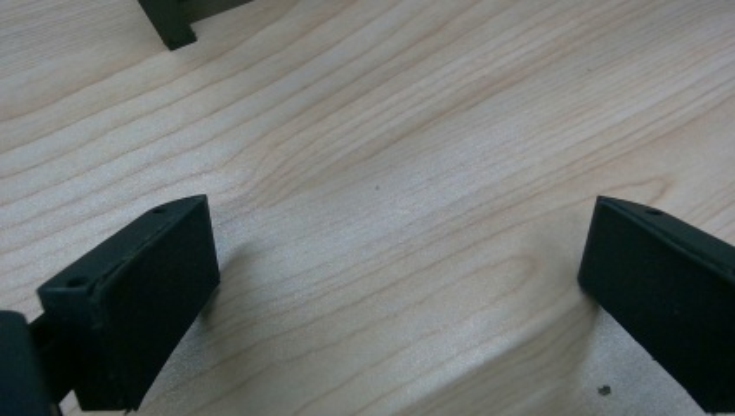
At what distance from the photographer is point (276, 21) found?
0.434 ft

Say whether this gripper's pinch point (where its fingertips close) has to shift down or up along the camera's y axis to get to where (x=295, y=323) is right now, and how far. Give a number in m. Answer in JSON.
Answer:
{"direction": "down", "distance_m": 0.021}

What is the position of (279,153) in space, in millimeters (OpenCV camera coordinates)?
(-25, -16, 110)

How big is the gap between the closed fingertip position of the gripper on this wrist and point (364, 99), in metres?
0.04

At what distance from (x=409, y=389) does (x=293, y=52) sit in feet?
0.35

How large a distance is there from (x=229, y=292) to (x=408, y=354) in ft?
0.15

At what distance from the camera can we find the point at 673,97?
0.392ft

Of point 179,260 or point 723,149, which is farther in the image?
point 723,149

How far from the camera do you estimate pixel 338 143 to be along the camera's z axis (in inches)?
4.40

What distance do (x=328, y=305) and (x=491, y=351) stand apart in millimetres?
40

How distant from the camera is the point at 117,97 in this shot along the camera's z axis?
0.12 m

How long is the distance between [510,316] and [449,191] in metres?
0.04

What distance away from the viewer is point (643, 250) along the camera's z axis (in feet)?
0.22

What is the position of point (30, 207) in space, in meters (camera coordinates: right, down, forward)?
(-0.093, 0.000, 0.103)

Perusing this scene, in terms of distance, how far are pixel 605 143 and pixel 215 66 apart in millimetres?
125

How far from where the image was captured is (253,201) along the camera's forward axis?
104mm

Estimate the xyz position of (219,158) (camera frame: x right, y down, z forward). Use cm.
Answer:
(-4.3, -1.4, 10.9)

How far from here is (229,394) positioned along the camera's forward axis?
0.276ft

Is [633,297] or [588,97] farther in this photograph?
[588,97]

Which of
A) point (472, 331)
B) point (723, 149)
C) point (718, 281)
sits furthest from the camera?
point (723, 149)

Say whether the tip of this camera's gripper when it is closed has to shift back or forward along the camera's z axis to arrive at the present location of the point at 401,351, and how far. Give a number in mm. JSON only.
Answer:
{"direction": "back", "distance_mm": 24}

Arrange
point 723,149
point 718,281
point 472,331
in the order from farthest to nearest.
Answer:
point 723,149
point 472,331
point 718,281

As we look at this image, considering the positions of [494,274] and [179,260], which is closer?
[179,260]

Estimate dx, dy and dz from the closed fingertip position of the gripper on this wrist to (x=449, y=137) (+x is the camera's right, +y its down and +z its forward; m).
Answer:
(0.015, -0.028, 0.000)

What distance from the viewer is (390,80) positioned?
12.2 centimetres

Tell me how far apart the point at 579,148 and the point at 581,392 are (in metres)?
0.07

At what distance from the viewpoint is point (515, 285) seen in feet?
0.31
